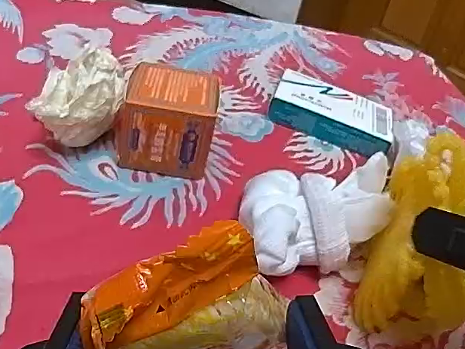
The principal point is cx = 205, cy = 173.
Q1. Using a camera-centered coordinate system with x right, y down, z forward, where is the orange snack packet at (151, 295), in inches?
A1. [-0.4, 1.0, 4.0]

